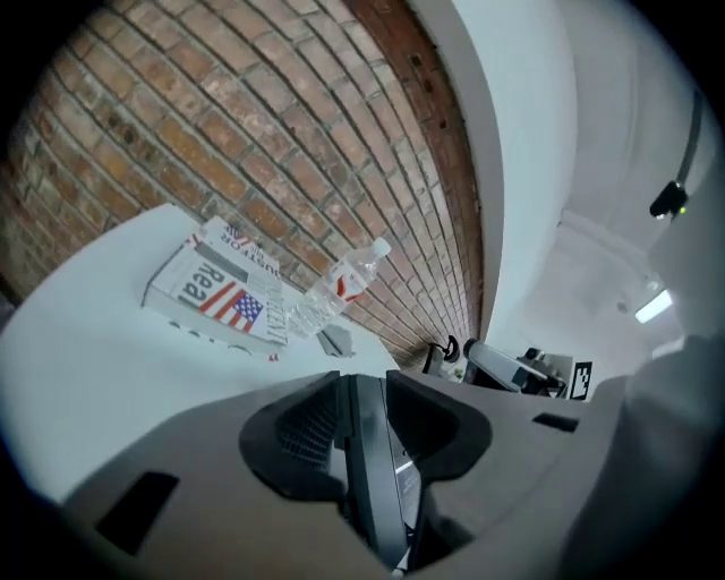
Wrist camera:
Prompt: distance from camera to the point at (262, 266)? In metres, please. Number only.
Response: 0.297

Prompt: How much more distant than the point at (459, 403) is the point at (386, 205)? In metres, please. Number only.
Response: 0.380

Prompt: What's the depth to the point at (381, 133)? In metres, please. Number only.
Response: 0.317

